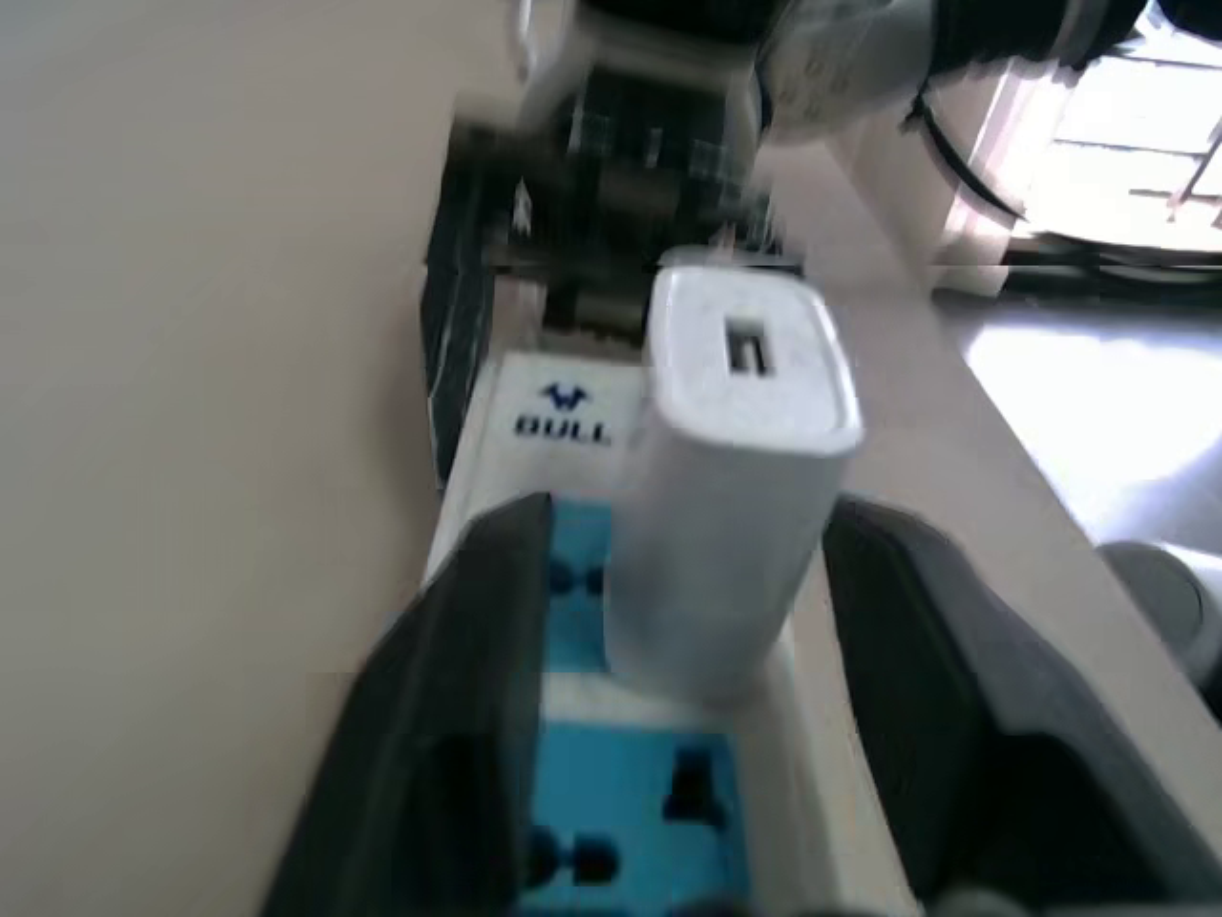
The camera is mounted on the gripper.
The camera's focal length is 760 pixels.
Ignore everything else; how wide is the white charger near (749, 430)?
About 2.4 cm
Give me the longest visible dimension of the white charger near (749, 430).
About 5.7 cm
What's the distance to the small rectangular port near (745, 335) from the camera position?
About 9.3 cm
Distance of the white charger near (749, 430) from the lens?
About 7.9 cm
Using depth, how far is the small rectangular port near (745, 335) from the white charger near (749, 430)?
About 1.9 cm
